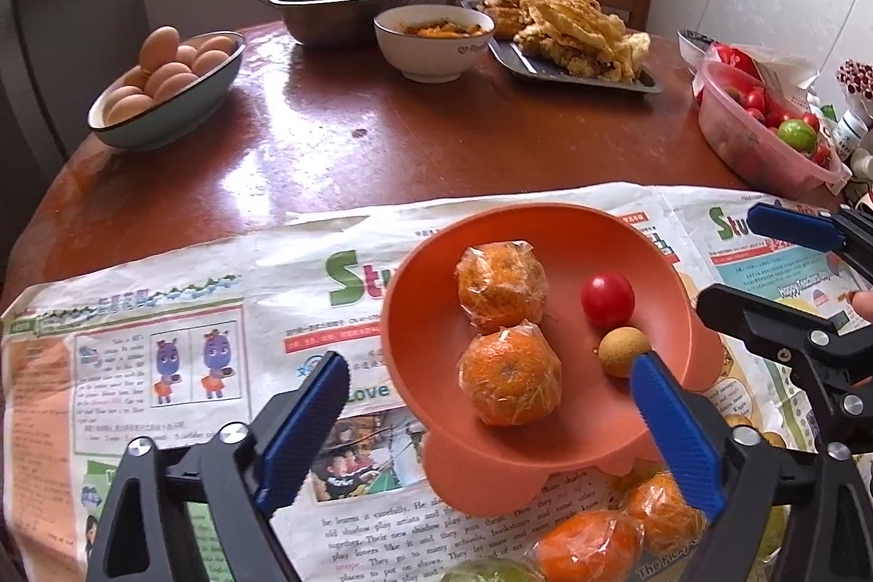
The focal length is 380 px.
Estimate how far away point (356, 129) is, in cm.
27.3
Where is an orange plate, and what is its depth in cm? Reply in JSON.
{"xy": [483, 470], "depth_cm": 12.3}
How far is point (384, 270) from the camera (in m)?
0.193
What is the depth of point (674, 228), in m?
0.254
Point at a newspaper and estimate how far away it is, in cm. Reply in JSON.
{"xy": [175, 346], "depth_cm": 14.5}
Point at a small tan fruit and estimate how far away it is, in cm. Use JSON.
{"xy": [622, 346], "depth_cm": 16.6}
